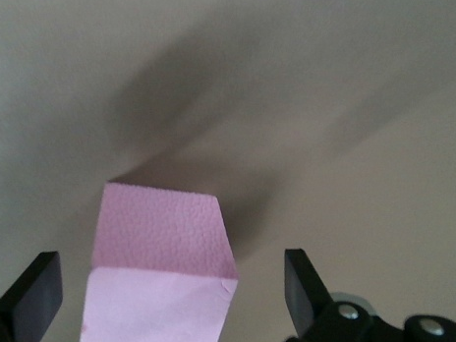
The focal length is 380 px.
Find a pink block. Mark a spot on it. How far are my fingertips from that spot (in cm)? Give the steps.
Where the fingertips would meet: pixel (173, 254), depth: about 16.4 cm
Pink block: pixel (162, 281), depth: about 14.1 cm
Forward = object depth - fingertip depth = 14.1 - 16.4 = -2.3 cm
Right of the fingertips: about -0.3 cm
Down from the fingertips: about 0.2 cm
Straight-line distance = sqrt(forward^2 + right^2 + down^2) = sqrt((-2.3)^2 + (-0.3)^2 + 0.2^2) = 2.3 cm
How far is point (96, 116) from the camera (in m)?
0.180
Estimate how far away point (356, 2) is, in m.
0.172
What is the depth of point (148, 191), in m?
0.192
